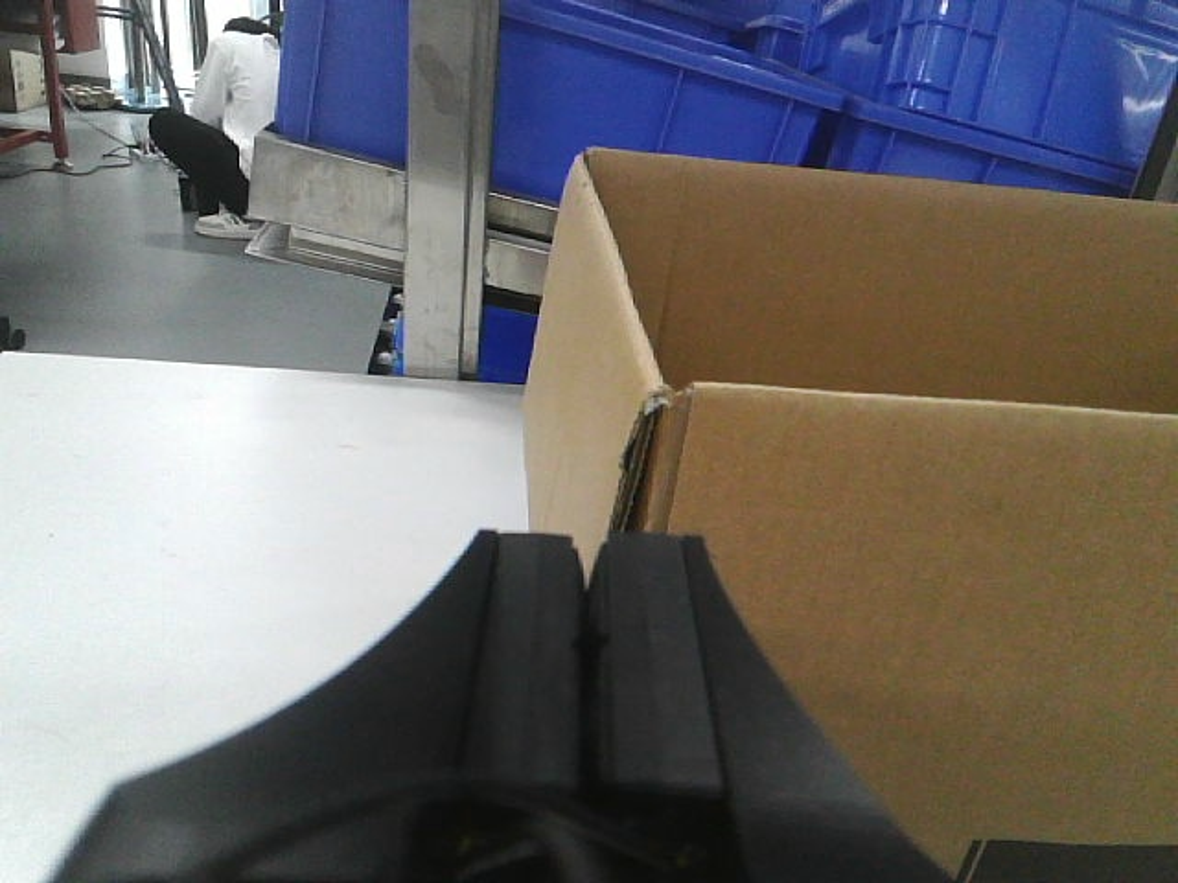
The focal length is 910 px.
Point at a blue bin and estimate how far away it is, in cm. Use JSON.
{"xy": [877, 138], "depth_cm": 81.7}
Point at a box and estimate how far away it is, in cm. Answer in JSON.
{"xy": [913, 569], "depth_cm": 22.5}
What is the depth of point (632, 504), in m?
0.226
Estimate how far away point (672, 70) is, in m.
0.759
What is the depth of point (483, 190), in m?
0.723
